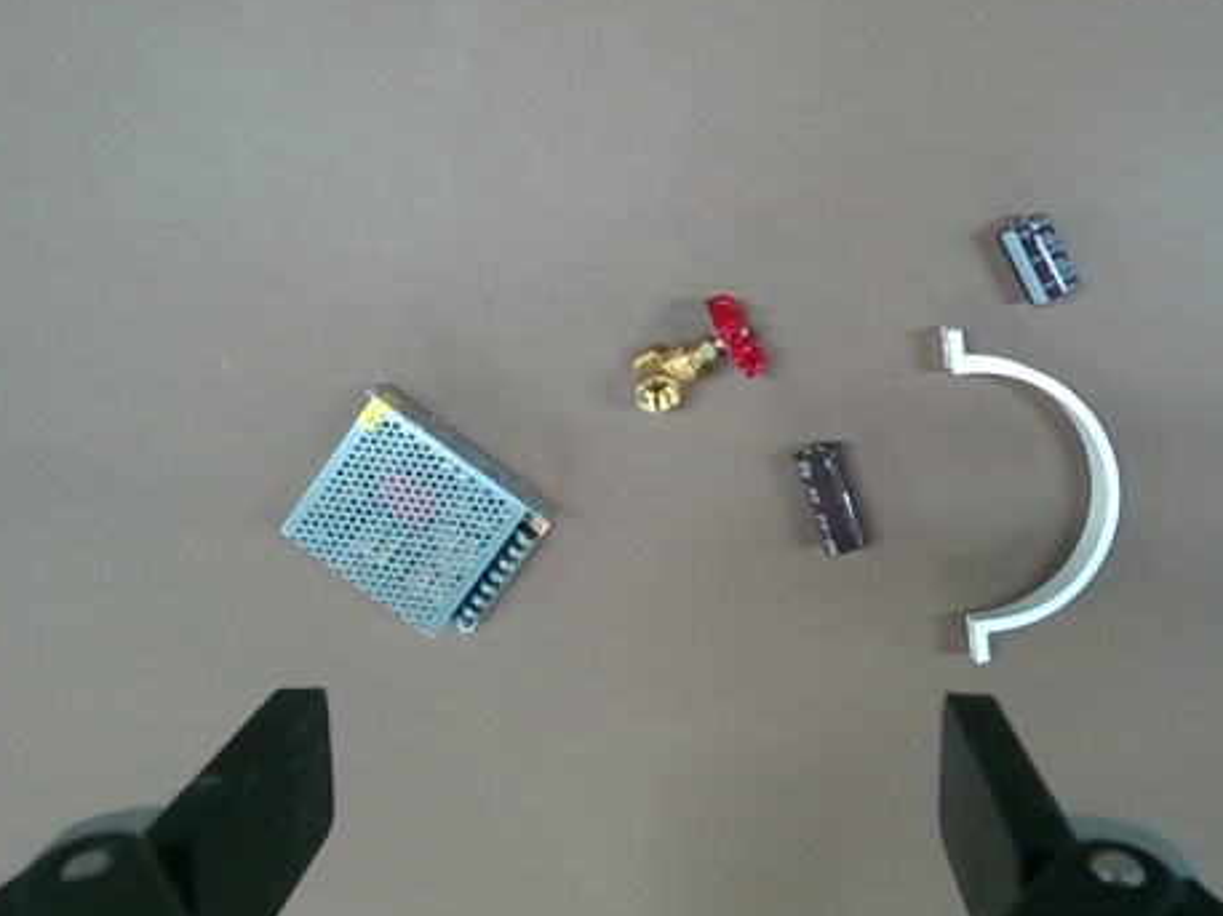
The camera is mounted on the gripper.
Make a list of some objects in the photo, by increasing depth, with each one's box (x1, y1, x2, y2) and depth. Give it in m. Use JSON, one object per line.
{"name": "brass valve", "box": [633, 294, 766, 414], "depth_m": 0.593}
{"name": "black cylindrical capacitor", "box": [793, 443, 868, 555], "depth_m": 0.603}
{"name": "white curved handle", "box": [940, 326, 1122, 662], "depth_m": 0.603}
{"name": "metal power supply", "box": [283, 385, 555, 636], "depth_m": 0.604}

